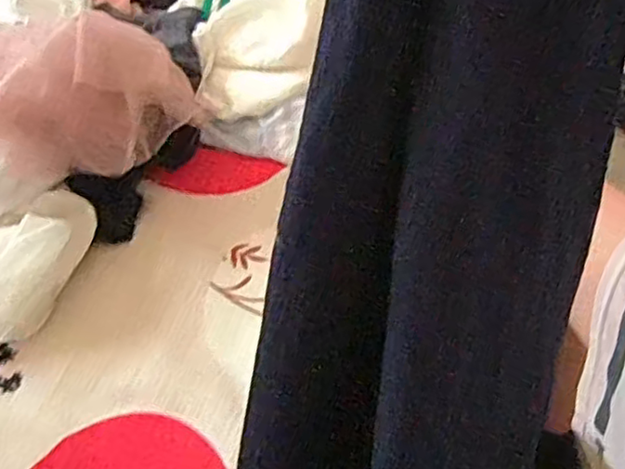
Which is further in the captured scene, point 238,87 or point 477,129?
point 238,87

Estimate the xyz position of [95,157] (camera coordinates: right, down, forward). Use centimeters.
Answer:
(-22.7, -8.2, 70.7)

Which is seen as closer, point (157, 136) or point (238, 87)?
point (157, 136)

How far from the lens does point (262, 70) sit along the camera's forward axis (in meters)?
0.827

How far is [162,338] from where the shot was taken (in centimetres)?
65.1

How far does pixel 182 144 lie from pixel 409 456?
1.523 ft

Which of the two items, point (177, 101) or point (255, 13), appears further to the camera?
point (255, 13)

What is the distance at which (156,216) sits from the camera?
746mm

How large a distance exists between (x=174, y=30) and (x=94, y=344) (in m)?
0.399

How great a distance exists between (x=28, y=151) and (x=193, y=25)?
0.271 metres

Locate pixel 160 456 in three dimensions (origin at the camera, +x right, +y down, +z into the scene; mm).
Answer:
(-128, 189, 567)

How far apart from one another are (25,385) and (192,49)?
16.83 inches

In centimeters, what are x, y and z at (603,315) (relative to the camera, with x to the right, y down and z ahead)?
(25.6, 7.1, 55.0)

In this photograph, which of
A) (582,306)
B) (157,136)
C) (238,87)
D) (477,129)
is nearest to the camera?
(477,129)

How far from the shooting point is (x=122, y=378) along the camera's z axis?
0.627 metres

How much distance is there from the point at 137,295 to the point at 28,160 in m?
0.175

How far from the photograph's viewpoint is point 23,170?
686 mm

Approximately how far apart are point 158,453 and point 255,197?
11.29 inches

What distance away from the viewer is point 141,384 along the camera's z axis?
0.616 meters

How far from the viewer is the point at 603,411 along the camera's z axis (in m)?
0.557

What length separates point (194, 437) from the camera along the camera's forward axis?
57.0 centimetres

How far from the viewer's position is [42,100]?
65.7 cm

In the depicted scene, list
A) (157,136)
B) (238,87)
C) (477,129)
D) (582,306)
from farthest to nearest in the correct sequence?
(238,87) > (157,136) > (582,306) > (477,129)
